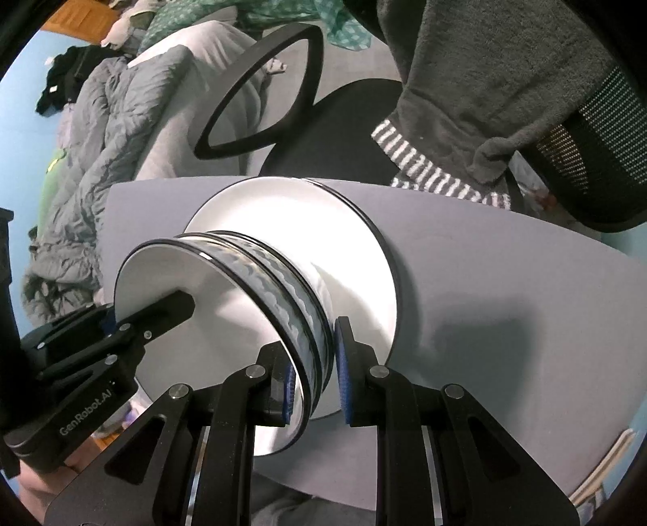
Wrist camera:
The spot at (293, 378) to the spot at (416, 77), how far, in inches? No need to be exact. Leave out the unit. 15
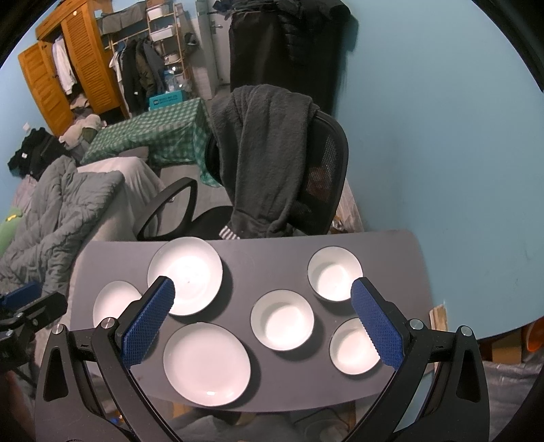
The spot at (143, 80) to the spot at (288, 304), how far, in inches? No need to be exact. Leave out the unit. 84
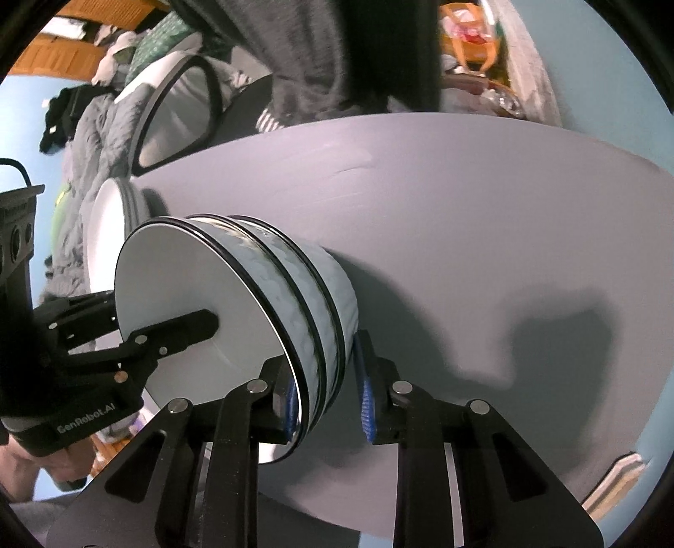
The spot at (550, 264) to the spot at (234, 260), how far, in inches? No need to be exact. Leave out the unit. 6
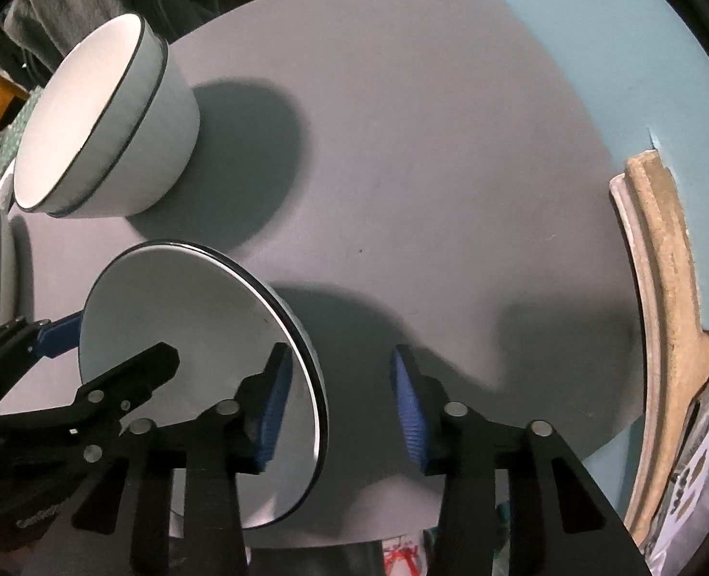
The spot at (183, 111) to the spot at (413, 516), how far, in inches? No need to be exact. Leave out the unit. 10
